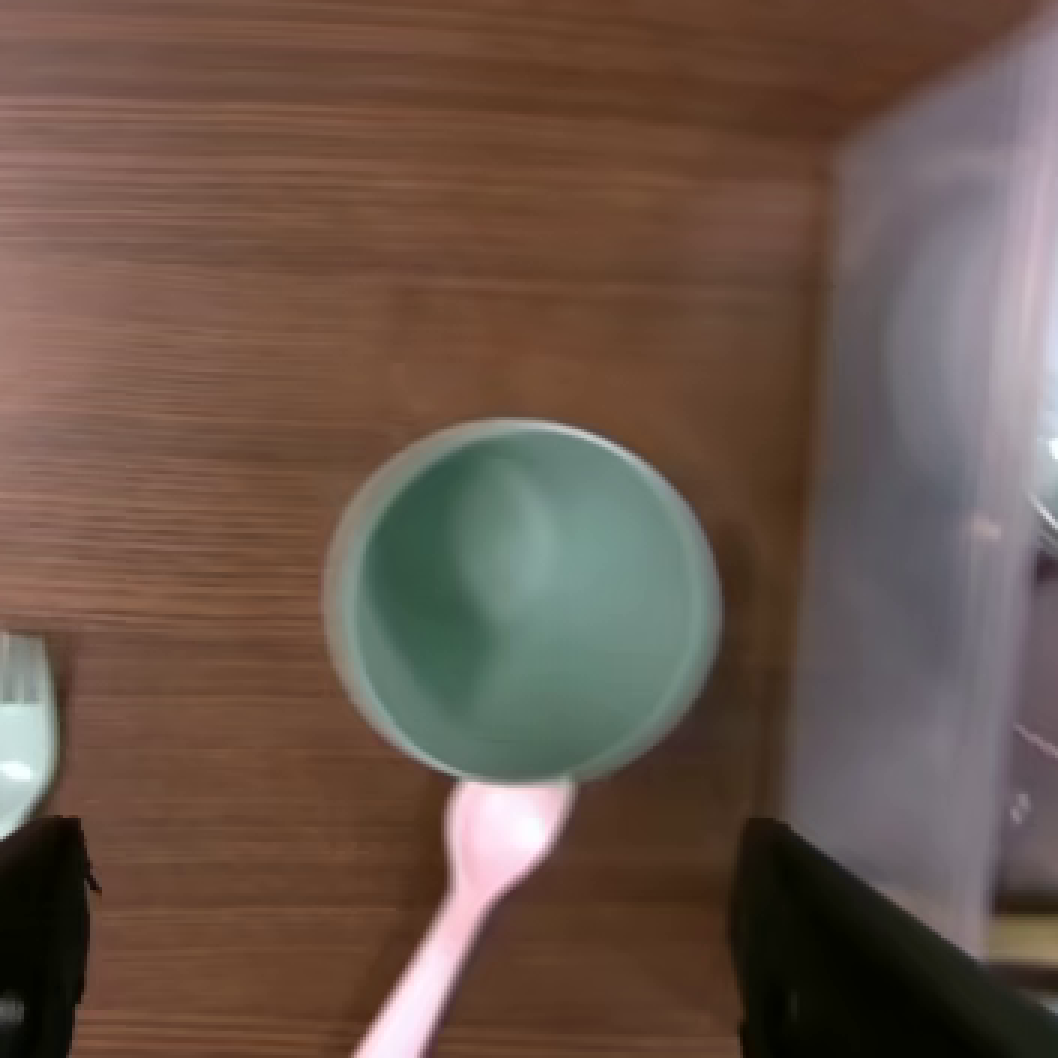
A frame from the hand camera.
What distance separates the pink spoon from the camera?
about 28.7 centimetres

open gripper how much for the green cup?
about 7.9 centimetres

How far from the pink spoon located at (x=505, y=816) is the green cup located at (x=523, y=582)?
about 7.1 centimetres

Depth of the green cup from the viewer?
about 27.3 centimetres

